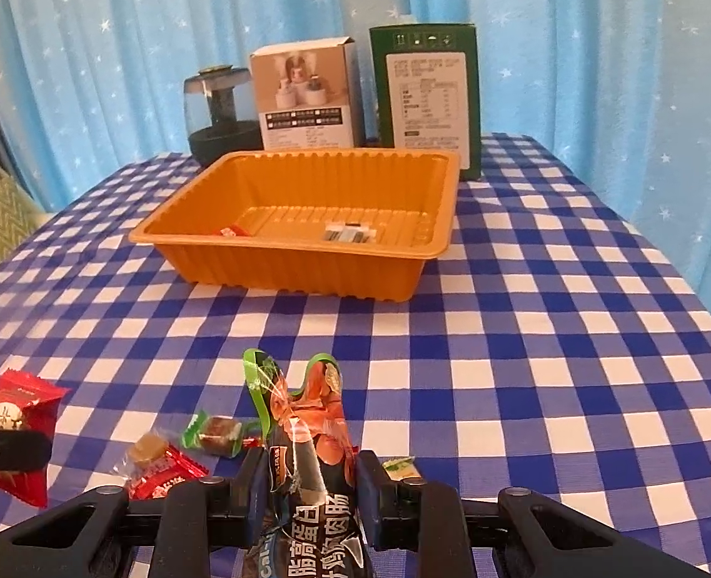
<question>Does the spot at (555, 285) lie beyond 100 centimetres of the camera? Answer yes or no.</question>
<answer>no</answer>
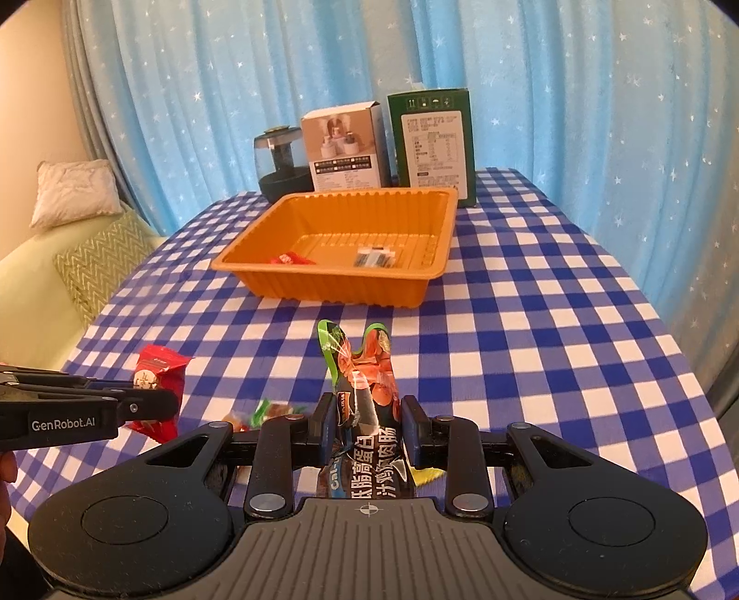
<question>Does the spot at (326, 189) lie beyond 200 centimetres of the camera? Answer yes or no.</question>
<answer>no</answer>
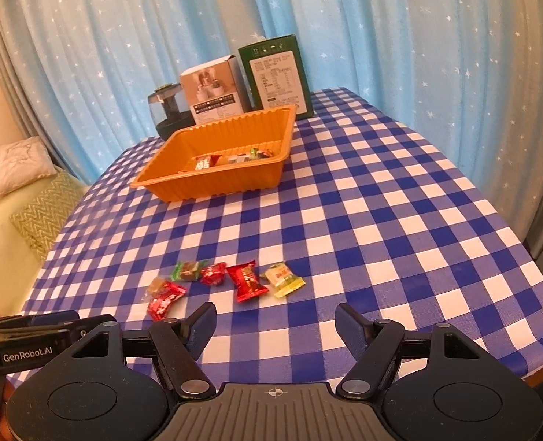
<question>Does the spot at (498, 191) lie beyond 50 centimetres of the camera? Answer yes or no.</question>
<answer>yes</answer>
